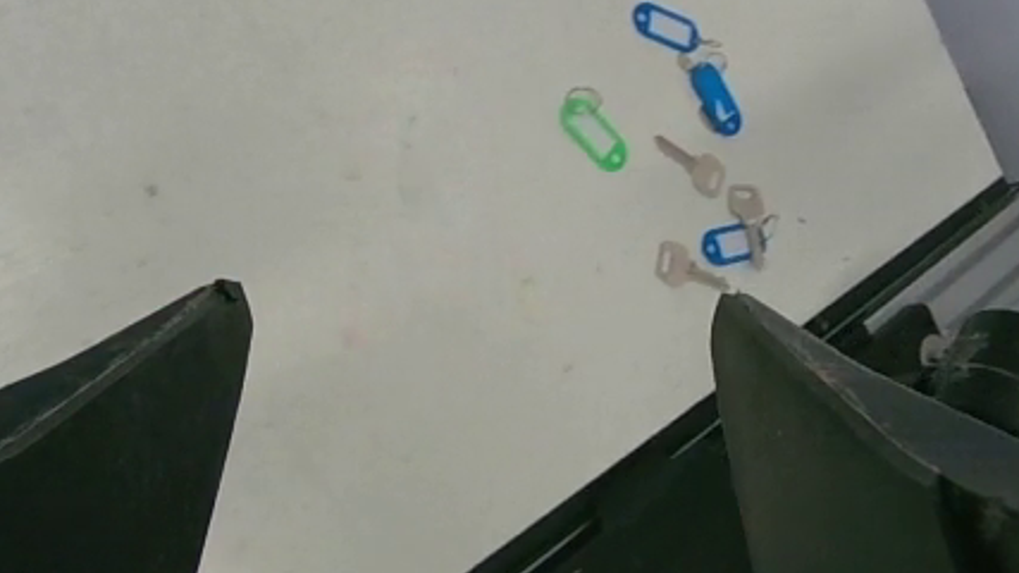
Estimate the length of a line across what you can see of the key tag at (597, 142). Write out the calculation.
Actual size ≈ 5.1 cm
Edge pixels: (570, 91), (613, 170)
Size in pixels = sqrt((613 - 570)^2 + (170 - 91)^2) = 90 px
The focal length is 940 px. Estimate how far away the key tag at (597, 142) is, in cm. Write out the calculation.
Depth = focal length * actual size / size in pixels = 940 * 5.1 / 90 = 53.3 cm
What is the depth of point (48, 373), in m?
0.106
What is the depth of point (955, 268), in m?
0.657
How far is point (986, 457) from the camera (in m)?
0.083
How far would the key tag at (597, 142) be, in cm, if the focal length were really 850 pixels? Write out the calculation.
Depth = focal length * actual size / size in pixels = 850 * 5.1 / 90 = 48.2 cm
